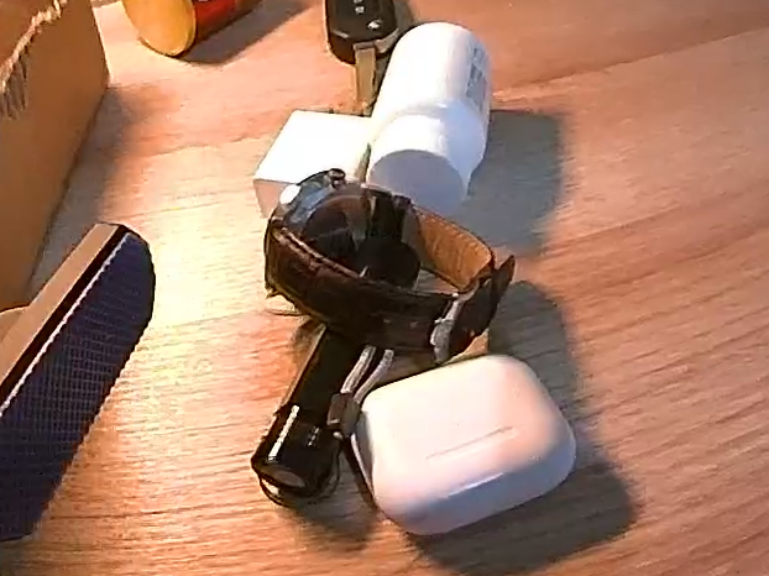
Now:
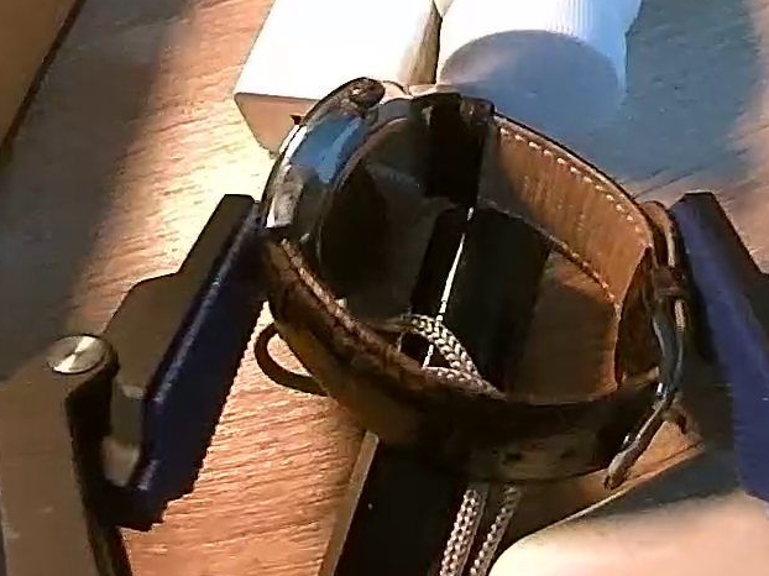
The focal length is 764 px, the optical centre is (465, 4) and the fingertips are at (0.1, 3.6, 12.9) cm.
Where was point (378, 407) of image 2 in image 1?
[327, 301]
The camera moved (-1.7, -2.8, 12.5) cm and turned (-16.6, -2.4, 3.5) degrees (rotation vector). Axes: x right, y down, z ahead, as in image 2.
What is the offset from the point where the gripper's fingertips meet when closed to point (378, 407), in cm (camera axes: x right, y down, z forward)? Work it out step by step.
Match in image 1: (327, 301)
Lens distortion: large, but it mostly cancels out here
Corrected for the turn = (327, 301) rotated by (16.6, 2.4, -3.5) degrees = (379, 71)
Parallax in y = 71 - 407 = -336 px
Pixels from centre = 71 - 4 = 67 px
Depth = (focal length × move down - pixels from centre × move ahead) / parallax = (764 × (-2.8) - 67 × 12.5) / (-336) = (-2139.2 - 837.5) / (-336) = -2976.7 / (-336) = 8.9 cm
Right of the camera ≈ -1.1 cm
Down from the camera ≈ 5.2 cm
From the fingertips = (right, down, depth) - fingertips = (-1.1, 5.2, 8.9) - (0.1, 3.6, 12.9) = (-1.2, 1.6, -4.0) cm
Between the fingers? maybe
